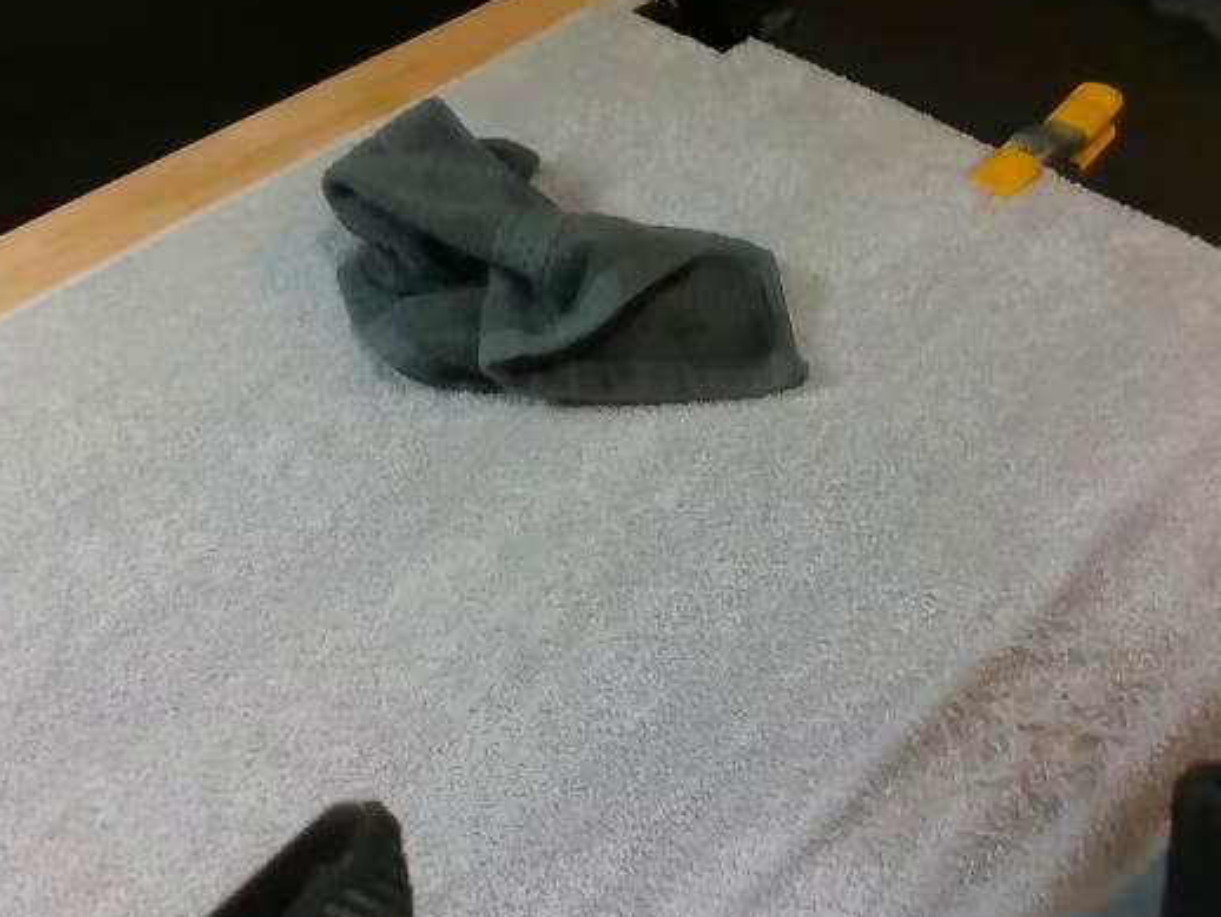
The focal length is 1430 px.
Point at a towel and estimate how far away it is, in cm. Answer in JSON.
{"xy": [486, 291], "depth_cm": 56.3}
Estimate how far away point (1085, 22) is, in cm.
80.2
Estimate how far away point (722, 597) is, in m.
0.481
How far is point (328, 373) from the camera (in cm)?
53.7
